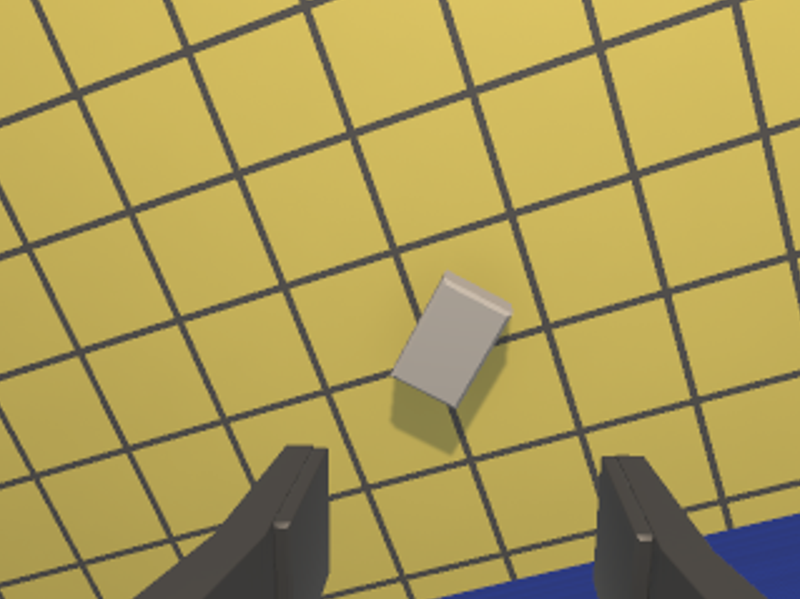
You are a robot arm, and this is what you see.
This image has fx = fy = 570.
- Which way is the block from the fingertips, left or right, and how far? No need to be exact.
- 5 millimetres to the left
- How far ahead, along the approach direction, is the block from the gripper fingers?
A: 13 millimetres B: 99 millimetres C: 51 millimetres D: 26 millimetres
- B
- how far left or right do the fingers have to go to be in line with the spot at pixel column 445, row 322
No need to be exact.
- 7 millimetres to the left
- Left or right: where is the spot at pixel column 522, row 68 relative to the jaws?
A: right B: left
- A
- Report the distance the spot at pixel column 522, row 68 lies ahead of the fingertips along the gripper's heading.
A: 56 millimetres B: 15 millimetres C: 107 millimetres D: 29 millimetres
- C
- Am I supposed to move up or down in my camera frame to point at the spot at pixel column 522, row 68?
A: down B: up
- B
